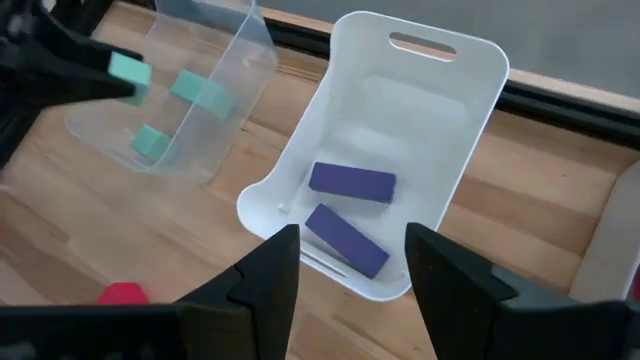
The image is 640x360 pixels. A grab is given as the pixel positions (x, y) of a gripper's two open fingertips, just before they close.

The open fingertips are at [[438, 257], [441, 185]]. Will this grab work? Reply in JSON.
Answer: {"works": false, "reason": "finger_hits_object"}

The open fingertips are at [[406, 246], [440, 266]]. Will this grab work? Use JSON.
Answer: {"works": false, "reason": "misses"}

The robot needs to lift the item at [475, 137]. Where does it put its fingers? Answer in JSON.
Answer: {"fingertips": [[438, 174], [474, 187]]}

